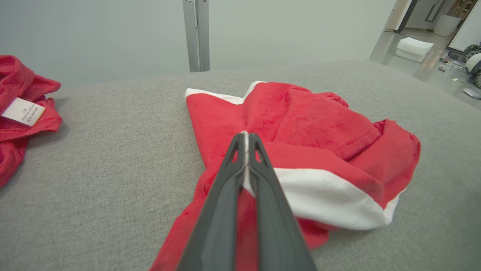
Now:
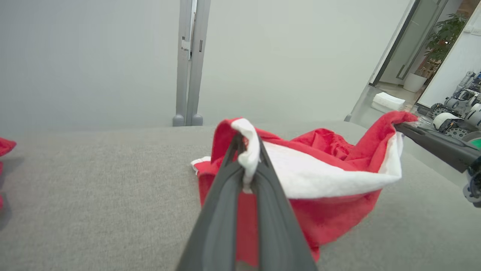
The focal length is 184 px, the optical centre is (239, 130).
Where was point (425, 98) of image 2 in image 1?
[457, 41]
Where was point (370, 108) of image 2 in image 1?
[394, 56]
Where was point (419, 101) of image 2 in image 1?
[451, 44]
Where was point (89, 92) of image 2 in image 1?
[109, 55]
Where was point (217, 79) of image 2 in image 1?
[225, 30]
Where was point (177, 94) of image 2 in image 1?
[188, 49]
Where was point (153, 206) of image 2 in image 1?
[180, 119]
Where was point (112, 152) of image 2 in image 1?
[139, 88]
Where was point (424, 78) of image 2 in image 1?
[458, 19]
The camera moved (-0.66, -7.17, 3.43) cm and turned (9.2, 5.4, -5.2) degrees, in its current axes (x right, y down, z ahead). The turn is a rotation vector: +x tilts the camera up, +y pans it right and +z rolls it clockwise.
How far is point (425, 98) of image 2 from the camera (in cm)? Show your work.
Same point in image 1: (457, 41)
Lens distortion: too large to triangulate
Estimated depth ≈ 306.9 cm
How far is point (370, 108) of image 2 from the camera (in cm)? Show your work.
Same point in image 1: (394, 56)
Lens distortion: too large to triangulate
Estimated depth ≈ 249.3 cm
